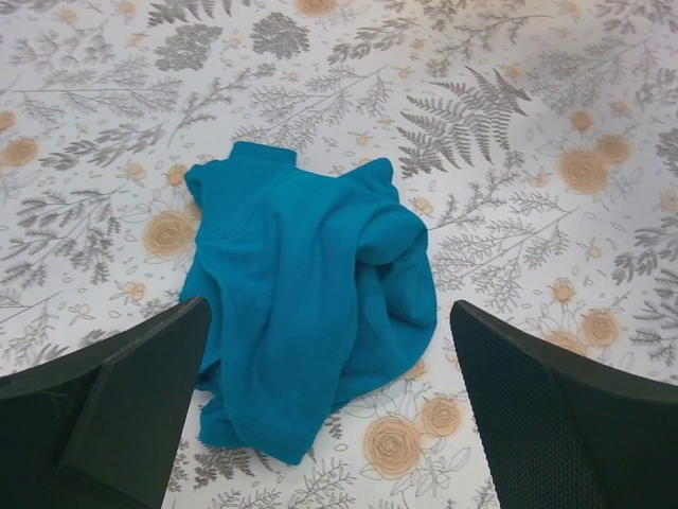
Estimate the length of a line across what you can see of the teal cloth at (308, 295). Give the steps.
True size: about 18.5 cm
Opposite edges: (300, 462), (315, 174)
Size in pixels = sqrt((315 - 300)^2 + (462 - 174)^2) = 288 px
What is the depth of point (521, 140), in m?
0.379
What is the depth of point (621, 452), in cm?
6.2
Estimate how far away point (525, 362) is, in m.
0.093
